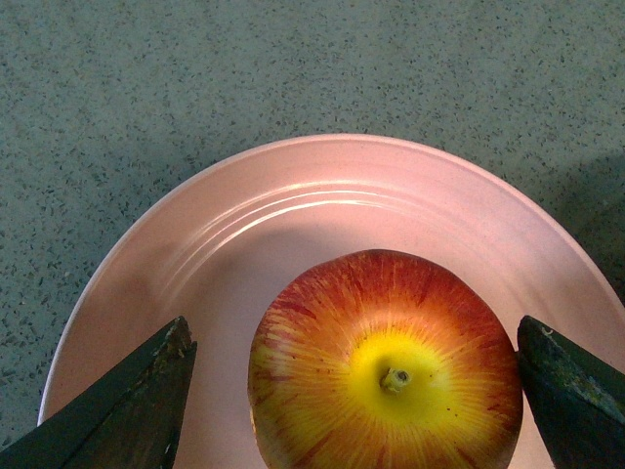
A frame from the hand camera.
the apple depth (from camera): 90 mm.
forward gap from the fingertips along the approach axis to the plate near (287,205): 77 mm.
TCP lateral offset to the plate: Left: 19 mm.
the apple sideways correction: Right: 8 mm.
